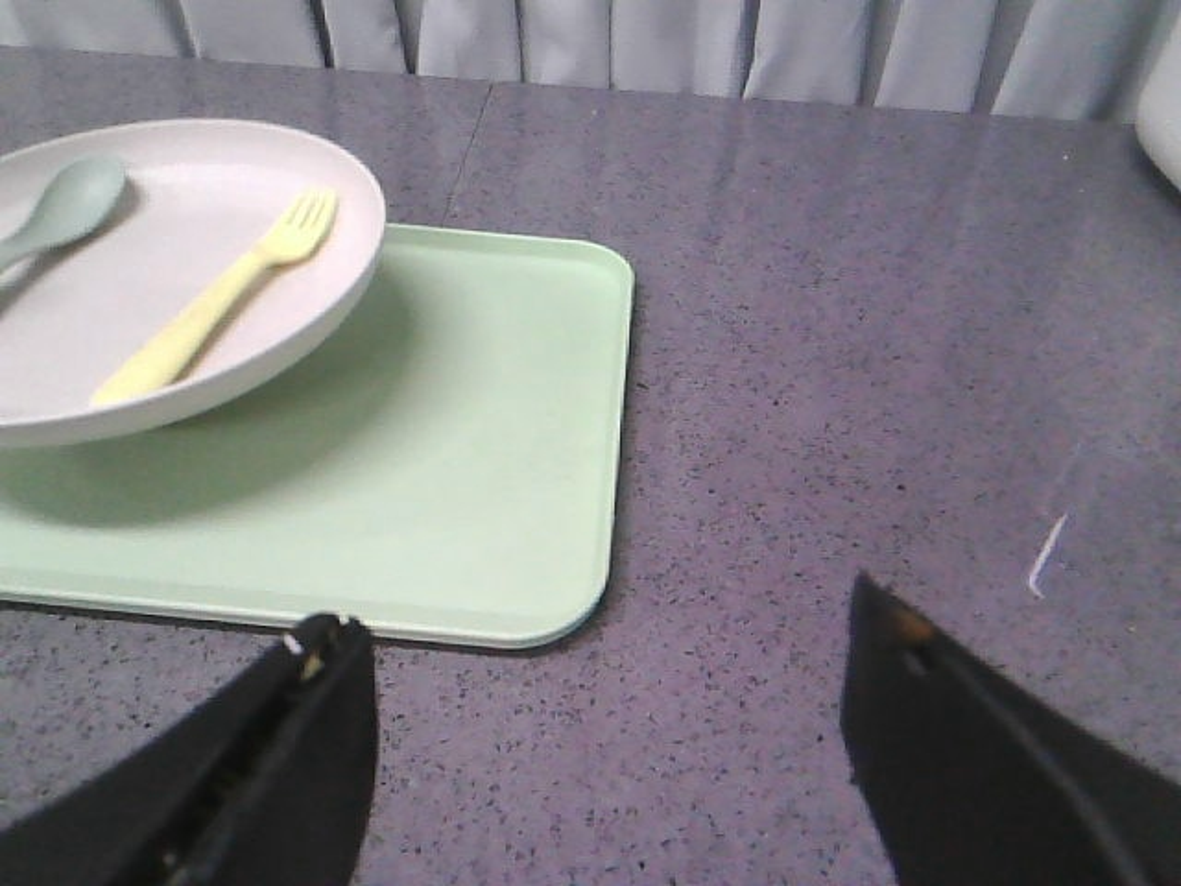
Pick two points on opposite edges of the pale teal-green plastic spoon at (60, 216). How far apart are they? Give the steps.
Physical size: about 2.9 cm
Edges: (40, 196), (81, 237)
Apparent size = sqrt((81 - 40)^2 + (237 - 196)^2) = 58 px
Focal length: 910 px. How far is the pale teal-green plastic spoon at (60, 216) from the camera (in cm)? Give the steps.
Depth = focal length * physical size / apparent size = 910 * 2.9 / 58 = 45.5 cm
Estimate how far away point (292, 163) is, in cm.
46.7
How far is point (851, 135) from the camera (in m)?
0.648
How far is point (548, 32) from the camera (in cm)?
67.6
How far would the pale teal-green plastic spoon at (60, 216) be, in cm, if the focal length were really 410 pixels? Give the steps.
Depth = focal length * physical size / apparent size = 410 * 2.9 / 58 = 20.5 cm
